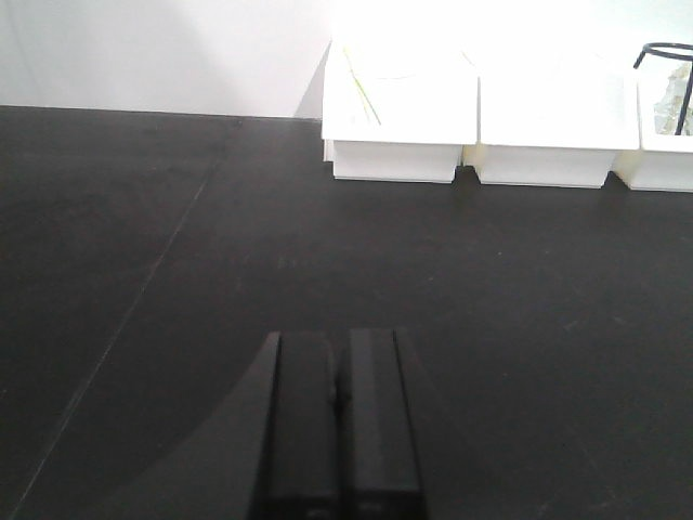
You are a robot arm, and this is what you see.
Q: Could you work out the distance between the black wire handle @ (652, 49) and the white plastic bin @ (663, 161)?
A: 15.8 cm
